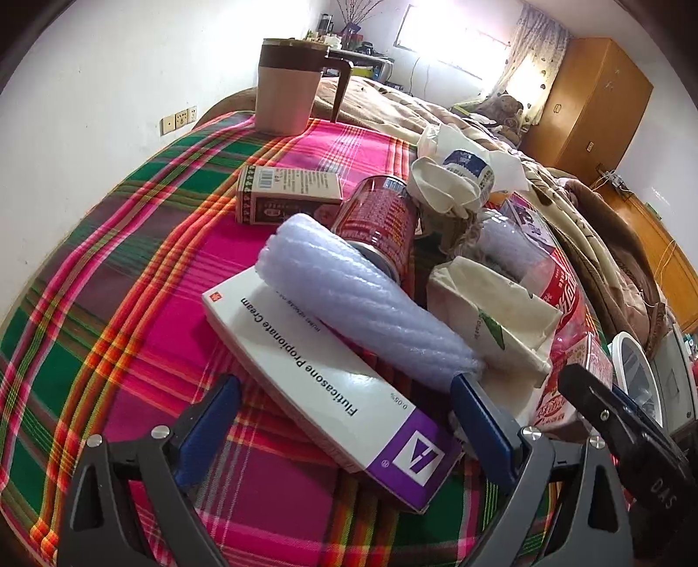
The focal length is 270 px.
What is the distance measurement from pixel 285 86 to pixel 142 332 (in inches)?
11.76

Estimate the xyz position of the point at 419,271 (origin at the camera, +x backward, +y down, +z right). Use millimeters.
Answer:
(-189, -22, 54)

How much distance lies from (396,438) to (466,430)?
0.094ft

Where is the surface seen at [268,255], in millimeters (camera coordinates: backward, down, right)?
(-94, -17, -27)

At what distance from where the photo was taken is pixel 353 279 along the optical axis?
0.330ft

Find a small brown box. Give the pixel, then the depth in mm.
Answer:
[284,192], 157 mm

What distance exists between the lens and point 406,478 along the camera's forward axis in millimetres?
84

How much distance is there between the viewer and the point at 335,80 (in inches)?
30.89

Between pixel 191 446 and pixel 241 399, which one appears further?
pixel 241 399

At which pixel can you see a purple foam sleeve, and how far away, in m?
[366, 295], 0.101 m

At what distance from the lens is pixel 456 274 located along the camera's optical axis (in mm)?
150

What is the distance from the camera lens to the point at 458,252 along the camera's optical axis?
171 mm

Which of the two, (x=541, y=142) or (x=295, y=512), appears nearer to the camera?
(x=295, y=512)

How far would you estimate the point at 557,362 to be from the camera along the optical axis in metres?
0.143

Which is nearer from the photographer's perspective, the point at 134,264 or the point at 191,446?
the point at 191,446

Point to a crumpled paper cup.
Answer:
[488,314]

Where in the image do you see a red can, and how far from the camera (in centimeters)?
[379, 219], 13.1 centimeters

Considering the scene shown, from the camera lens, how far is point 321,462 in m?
0.101

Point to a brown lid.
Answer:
[292,56]

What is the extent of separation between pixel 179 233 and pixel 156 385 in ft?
0.344

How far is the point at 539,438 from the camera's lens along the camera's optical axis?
6.1 centimetres

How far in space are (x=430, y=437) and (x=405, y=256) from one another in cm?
8.7
